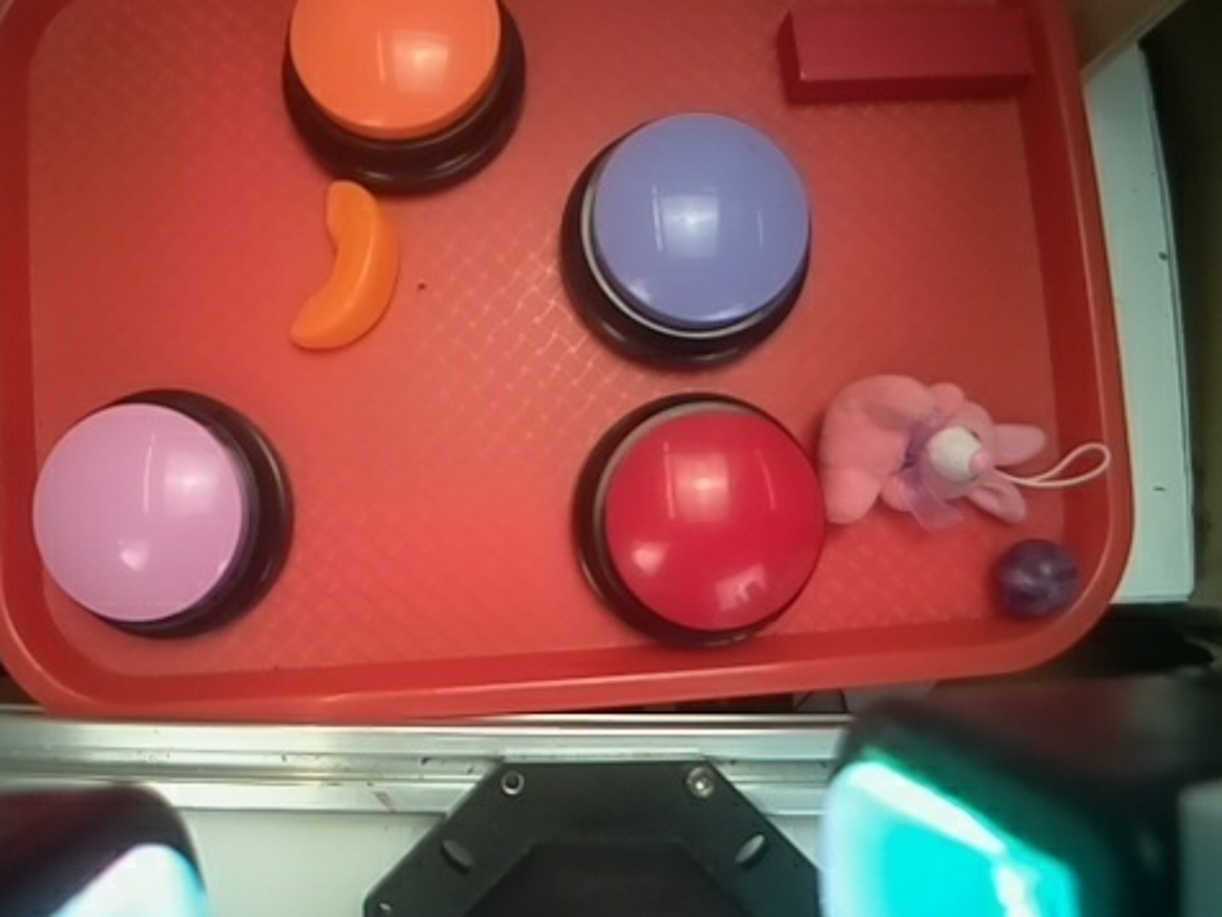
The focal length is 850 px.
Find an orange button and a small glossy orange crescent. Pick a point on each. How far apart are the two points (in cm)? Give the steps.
Orange button: pixel (401, 44), depth ≈ 27.1 cm
Small glossy orange crescent: pixel (350, 270), depth ≈ 29.2 cm
Gap in the image plane ≈ 7.2 cm
Depth gap = 29.2 - 27.1 = 2.1 cm
Distance = √(gap in the image plane² + depth gap²) = √(7.2² + 2.1²) = 7.5 cm
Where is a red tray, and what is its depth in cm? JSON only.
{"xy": [494, 599], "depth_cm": 30.5}
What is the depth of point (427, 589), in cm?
30.4
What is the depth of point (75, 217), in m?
0.306
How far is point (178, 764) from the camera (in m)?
0.305
